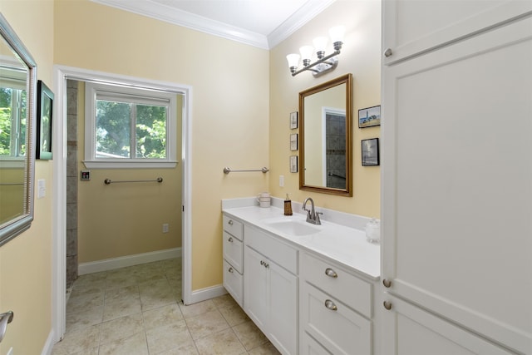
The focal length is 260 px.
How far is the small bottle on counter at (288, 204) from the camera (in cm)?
233.2
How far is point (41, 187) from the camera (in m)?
1.604
